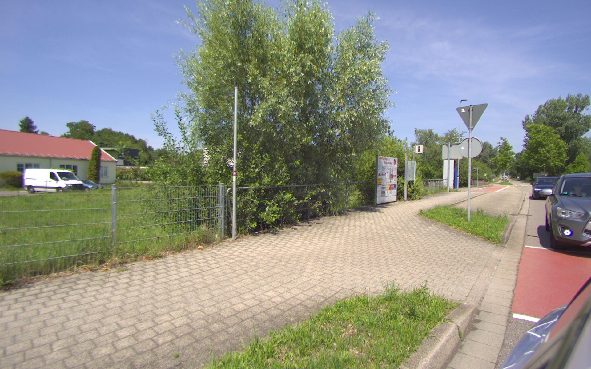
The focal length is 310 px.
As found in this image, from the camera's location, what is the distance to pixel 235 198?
278 inches

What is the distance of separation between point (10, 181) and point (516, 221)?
43946 mm

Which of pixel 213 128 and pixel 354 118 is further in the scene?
pixel 354 118

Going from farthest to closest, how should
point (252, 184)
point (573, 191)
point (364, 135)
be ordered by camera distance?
point (364, 135), point (573, 191), point (252, 184)

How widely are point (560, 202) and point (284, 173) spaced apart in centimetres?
635

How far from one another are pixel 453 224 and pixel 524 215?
219 inches

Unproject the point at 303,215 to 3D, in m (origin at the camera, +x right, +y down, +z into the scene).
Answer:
(0.38, 1.04, 9.59)

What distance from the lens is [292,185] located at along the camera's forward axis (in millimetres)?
8256

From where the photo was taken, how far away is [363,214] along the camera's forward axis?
10.2m

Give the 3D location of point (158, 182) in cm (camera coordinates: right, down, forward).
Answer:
(-329, 3, 754)

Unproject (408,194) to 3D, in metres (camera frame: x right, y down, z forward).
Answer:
(6.21, 0.71, 16.25)

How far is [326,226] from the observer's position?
7900 mm

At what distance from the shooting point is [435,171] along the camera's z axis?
162 ft

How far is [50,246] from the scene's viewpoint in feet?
24.3

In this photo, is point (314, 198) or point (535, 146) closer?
point (314, 198)

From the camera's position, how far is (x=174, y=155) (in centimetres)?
745

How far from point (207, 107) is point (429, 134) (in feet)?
251

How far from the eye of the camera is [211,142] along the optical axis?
25.8ft

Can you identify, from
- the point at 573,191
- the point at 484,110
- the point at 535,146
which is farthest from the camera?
the point at 535,146

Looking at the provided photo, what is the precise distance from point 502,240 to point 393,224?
254 cm

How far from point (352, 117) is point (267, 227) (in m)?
4.24

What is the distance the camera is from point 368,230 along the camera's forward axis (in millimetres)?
7669

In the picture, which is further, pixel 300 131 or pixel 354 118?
pixel 354 118
